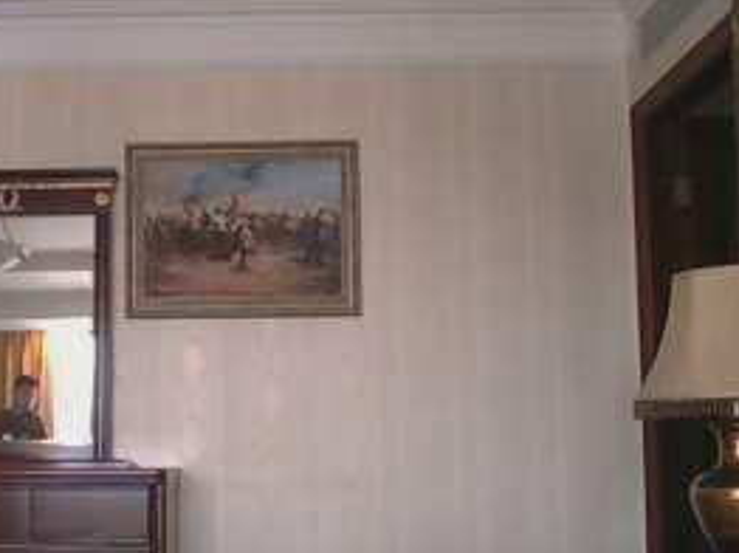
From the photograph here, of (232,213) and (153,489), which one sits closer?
(153,489)

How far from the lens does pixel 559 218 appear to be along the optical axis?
3704 mm

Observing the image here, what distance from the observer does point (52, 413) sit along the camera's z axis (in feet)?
11.241

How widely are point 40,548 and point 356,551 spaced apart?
100.9 cm

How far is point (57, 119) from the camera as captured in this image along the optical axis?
3614 millimetres

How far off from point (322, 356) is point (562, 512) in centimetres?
90.0

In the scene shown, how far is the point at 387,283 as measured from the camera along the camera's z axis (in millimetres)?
3622

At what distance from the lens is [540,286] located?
3663mm

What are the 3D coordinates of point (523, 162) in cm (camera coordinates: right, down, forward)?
(49.0, -37.0, 372.5)

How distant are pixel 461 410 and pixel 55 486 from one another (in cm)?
130.9

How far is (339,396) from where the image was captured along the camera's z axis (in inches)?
139.71

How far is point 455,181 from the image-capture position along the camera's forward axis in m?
3.696

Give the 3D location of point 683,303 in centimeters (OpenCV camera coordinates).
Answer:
(65.9, 6.0, 243.9)

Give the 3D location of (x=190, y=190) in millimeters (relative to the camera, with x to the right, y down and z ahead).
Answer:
(-592, -281, 3608)

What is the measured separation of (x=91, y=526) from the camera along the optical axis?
3000mm

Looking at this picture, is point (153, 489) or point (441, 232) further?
point (441, 232)

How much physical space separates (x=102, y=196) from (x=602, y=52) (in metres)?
1.711

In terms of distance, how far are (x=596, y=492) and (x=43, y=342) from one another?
1822 millimetres

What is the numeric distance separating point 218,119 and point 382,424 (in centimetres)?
113.5

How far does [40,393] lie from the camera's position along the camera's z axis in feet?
11.263

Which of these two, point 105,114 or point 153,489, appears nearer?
point 153,489
